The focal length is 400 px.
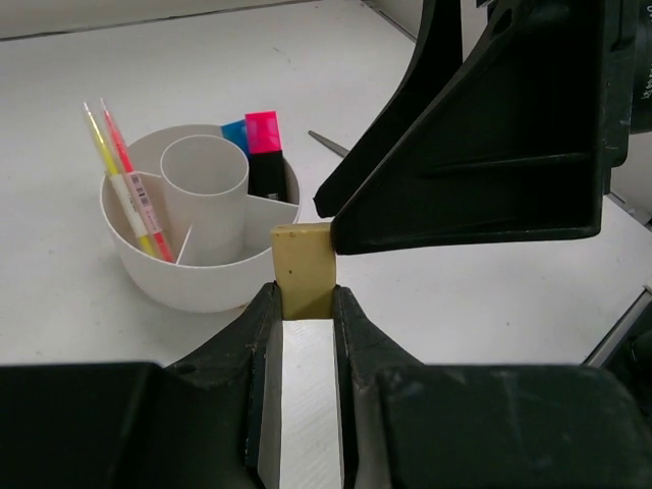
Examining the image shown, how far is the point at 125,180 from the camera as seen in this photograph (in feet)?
0.941

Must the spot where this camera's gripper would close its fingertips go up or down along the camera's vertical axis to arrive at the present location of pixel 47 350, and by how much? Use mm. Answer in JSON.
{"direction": "down", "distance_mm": 60}

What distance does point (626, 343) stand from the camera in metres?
0.416

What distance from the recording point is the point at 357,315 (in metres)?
0.108

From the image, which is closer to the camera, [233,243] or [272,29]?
[233,243]

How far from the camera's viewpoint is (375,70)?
63.4 centimetres

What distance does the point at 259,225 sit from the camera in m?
0.330

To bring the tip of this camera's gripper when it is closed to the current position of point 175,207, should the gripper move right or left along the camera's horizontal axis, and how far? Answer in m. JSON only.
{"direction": "left", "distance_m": 0.102}

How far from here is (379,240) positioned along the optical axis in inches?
5.15

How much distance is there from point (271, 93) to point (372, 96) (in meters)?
0.152

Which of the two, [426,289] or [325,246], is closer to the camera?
[325,246]

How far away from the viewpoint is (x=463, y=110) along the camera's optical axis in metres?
0.121

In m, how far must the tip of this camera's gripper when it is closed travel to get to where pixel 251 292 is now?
0.180

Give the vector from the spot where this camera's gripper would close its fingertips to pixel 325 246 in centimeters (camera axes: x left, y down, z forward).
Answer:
(-0.5, -1.8, -1.3)

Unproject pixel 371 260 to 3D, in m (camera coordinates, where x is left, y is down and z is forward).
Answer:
(-0.044, 0.010, 0.416)

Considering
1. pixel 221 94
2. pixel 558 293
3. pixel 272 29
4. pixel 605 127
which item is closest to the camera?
pixel 605 127

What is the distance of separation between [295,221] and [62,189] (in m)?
0.250

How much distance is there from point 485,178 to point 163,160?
0.228 metres

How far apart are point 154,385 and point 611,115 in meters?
0.143

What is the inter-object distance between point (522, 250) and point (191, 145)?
386 mm

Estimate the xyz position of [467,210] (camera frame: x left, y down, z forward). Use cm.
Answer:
(-4.5, -1.3, 12.9)

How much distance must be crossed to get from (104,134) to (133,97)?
0.778 feet

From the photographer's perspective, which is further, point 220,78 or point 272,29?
point 272,29

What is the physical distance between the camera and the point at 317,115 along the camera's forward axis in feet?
1.751

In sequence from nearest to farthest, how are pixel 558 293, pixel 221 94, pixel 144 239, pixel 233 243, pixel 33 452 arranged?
1. pixel 33 452
2. pixel 144 239
3. pixel 233 243
4. pixel 558 293
5. pixel 221 94

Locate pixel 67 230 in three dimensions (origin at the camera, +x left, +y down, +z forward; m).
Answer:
(0.237, -0.018, 0.359)

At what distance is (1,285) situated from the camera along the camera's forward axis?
31.9 centimetres
